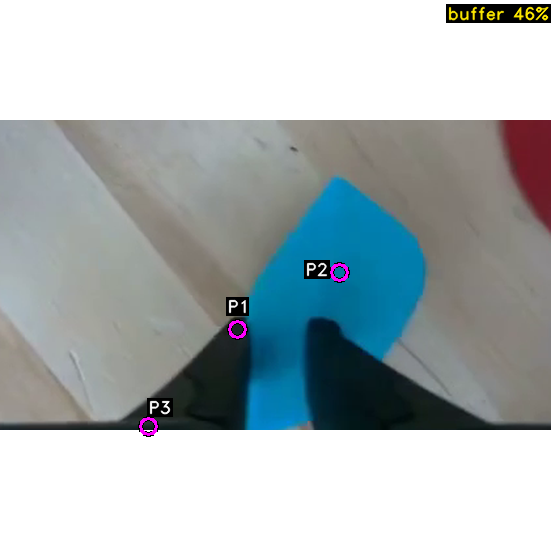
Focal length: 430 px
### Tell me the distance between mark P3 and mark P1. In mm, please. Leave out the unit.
62

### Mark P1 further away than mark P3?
yes

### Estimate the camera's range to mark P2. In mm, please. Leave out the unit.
105

